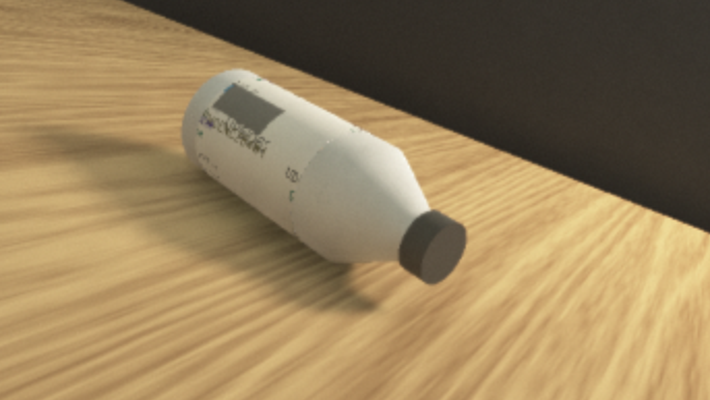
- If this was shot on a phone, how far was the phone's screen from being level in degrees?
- 73 deg.
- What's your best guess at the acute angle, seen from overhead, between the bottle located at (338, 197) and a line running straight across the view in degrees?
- 44 deg.
